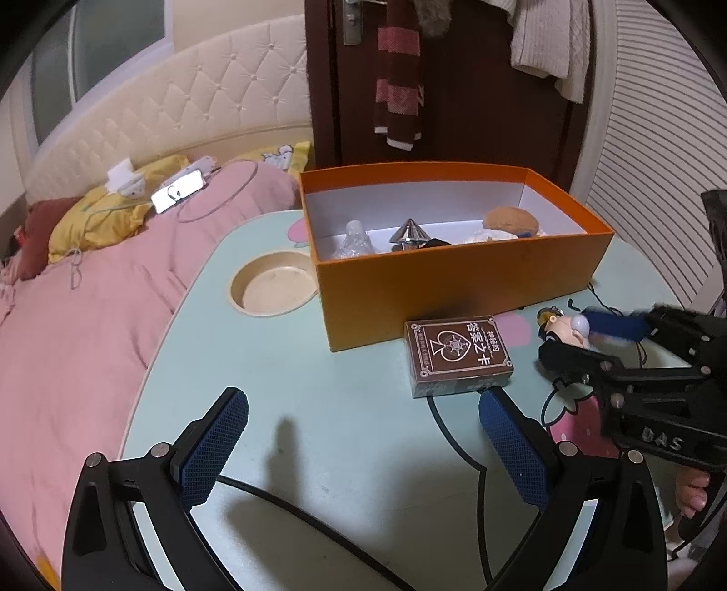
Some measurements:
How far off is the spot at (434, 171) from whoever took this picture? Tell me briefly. Roughly 21.5 centimeters from the viewpoint.
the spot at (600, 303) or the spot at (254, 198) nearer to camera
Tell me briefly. Going with the spot at (600, 303).
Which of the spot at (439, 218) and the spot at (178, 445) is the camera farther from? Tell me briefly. The spot at (439, 218) is more distant.
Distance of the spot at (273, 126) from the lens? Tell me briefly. Roughly 60.8 centimeters from the viewpoint.
